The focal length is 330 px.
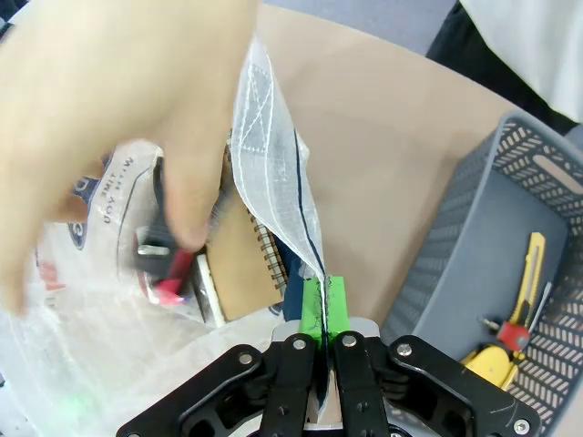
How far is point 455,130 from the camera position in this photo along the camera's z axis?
376 mm

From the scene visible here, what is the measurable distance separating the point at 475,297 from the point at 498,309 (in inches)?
1.49

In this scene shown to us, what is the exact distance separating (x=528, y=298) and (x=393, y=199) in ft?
0.72

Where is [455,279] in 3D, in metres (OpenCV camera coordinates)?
(0.187, 0.064, 0.357)

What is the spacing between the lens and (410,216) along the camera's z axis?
14.43 inches

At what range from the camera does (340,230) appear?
0.36 metres

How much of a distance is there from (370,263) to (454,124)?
0.689 ft

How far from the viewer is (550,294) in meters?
0.34

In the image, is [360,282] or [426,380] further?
[360,282]

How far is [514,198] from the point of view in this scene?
36.6 centimetres

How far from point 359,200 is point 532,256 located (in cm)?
24.0

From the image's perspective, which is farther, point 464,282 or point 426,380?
point 464,282

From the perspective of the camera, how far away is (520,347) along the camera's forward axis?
1.042 feet

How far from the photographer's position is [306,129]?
0.37 metres

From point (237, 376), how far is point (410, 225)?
1.043 ft

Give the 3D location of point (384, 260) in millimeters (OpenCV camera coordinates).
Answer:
(99, 40, 361)

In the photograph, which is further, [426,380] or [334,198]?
[334,198]

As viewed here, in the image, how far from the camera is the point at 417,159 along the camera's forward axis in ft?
1.22

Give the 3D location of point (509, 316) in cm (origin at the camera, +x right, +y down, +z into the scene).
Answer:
(26.7, 11.4, 34.3)

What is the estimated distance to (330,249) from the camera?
35.8 centimetres

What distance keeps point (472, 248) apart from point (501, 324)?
0.338 ft
